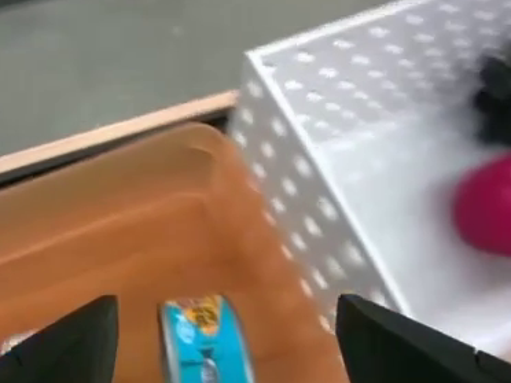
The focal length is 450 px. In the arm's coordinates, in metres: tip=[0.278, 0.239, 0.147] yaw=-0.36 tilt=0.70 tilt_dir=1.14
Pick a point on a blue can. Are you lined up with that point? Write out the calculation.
Blue can: pixel (206, 360)
Going straight down, the gripper lands at: (205, 345)
Gap right in the picture: about 0.000 m
Gap up in the picture: about -0.005 m
Picture right, in the arm's axes = (cos(yaw), sin(yaw)) = (cos(-0.36), sin(-0.36)) = (0.936, -0.352)
Picture up, in the arm's axes = (-sin(yaw), cos(yaw)) = (0.352, 0.936)
Move = gap right * picture right + gap up * picture up = 0.000 * (0.936, -0.352) + (-0.005) * (0.352, 0.936) = (-0.002, -0.005) m
Goal = tip + move = (0.278, 0.239) + (-0.002, -0.005) = (0.276, 0.234) m
Distance to move = sqrt((-0.002)^2 + (-0.005)^2) = 0.005 m
Lined up (within 0.02 m)? 0.005 < 0.02, so yes
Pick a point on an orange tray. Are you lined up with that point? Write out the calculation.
Orange tray: pixel (139, 227)
Going straight down, the gripper lands at: (205, 345)
Gap right in the picture: about -0.034 m
Gap up in the picture: about 0.082 m
Picture right, in the arm's axes = (cos(yaw), sin(yaw)) = (cos(-0.36), sin(-0.36)) = (0.936, -0.352)
Picture up, in the arm's axes = (-sin(yaw), cos(yaw)) = (0.352, 0.936)
Move = gap right * picture right + gap up * picture up = -0.034 * (0.936, -0.352) + 0.082 * (0.352, 0.936) = (-0.003, 0.089) m
Goal = tip + move = (0.278, 0.239) + (-0.003, 0.089) = (0.275, 0.328) m
Distance to move = sqrt((-0.003)^2 + 0.089^2) = 0.089 m
Lined up (within 0.02 m)? 0.089 >= 0.02, so no
